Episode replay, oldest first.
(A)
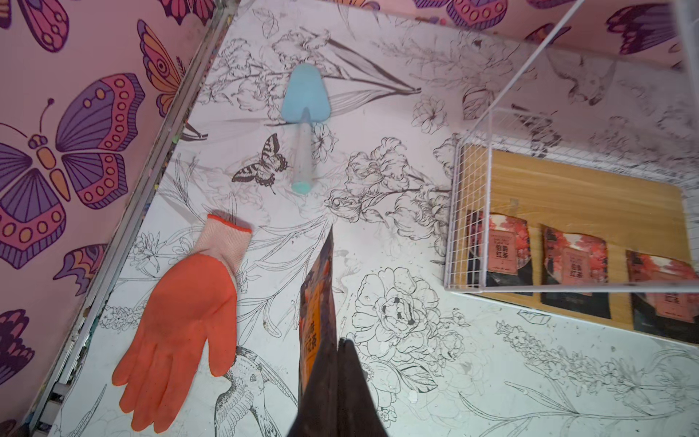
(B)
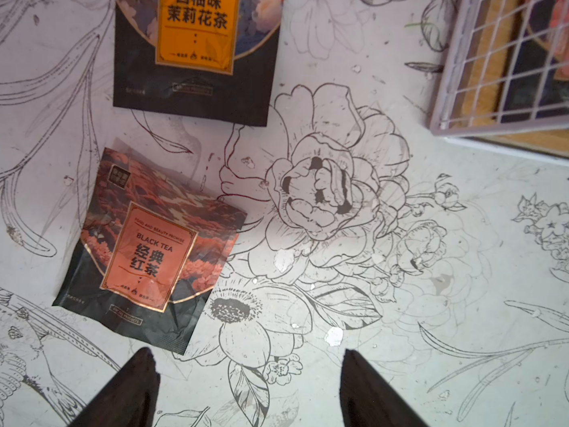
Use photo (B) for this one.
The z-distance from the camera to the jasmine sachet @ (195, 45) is 123 millimeters.
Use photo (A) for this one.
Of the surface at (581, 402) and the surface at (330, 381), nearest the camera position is the surface at (330, 381).
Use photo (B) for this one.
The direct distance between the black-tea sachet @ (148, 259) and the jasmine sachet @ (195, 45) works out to 103 millimeters.
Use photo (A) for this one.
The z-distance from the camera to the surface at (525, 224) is 316 millimeters.
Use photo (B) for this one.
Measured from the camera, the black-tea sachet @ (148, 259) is 137 millimeters away.
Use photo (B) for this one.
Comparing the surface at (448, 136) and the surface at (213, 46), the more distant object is the surface at (448, 136).
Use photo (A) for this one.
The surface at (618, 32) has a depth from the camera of 378 millimeters.
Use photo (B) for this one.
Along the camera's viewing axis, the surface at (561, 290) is 193 millimeters out.
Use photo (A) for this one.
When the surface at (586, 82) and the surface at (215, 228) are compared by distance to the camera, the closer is the surface at (215, 228).
